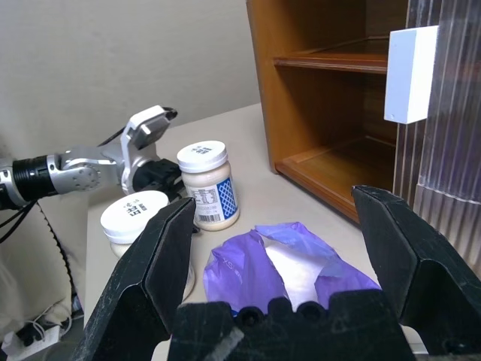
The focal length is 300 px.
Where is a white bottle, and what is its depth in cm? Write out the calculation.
Pixel: (204, 165)
Endpoints: (198, 142), (220, 230)
Apparent size = √((220 - 198)² + (230 - 142)²) = 91 px
Real size ≈ 9.8 cm
Depth = focal length × real size / apparent size = 300 × 9.8 / 91 = 32.3 cm
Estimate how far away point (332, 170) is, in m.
0.364
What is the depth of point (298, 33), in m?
0.349
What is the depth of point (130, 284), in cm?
6.6
